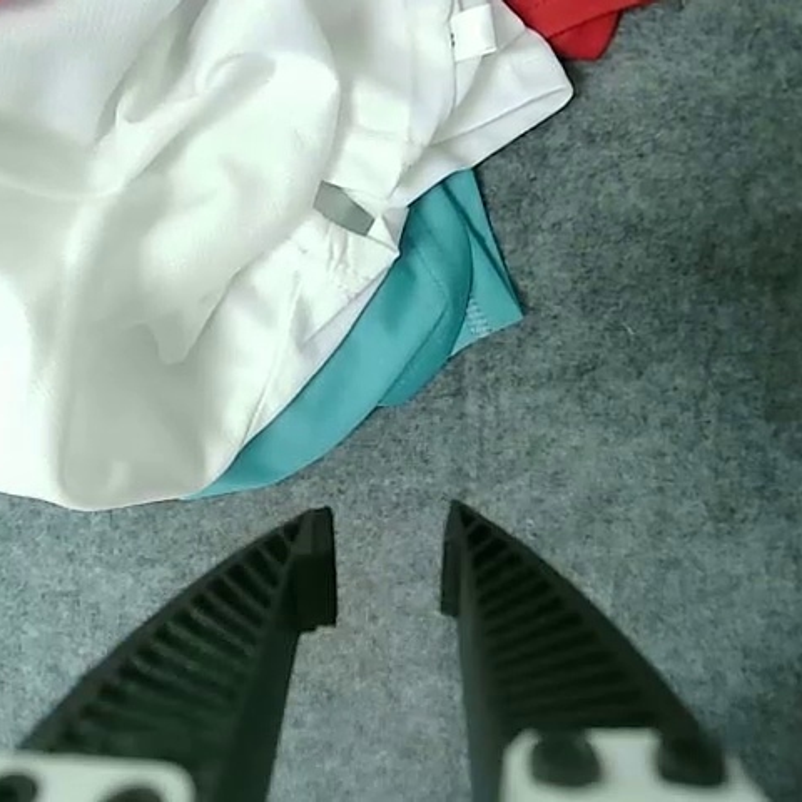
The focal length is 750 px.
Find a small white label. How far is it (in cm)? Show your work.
Position in the image: (472, 25)
Edges: (452, 35), (493, 29)
Size in pixels = √((493 − 452)² + (35 − 29)²) = 41 px
Actual size ≈ 1.3 cm
Distance from the camera = focal length × actual size ÷ size in pixels = 750 × 1.3 ÷ 41 = 23.8 cm
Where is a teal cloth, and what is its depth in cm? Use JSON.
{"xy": [446, 293], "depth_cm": 24.2}
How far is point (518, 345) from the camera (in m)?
0.261
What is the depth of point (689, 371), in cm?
24.9
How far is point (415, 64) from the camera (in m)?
0.221
